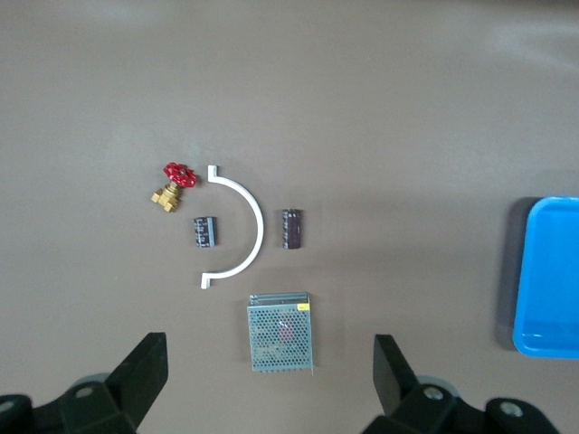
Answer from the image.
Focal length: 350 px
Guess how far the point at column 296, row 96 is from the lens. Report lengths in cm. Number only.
55.1
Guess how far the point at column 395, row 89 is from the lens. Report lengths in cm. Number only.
54.9
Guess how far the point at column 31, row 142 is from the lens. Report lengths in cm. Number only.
55.7
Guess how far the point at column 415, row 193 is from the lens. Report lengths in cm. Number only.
56.9
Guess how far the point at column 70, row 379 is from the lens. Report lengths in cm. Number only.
60.6
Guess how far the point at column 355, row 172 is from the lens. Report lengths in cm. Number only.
56.5
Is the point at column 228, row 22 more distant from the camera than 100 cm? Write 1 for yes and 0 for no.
0
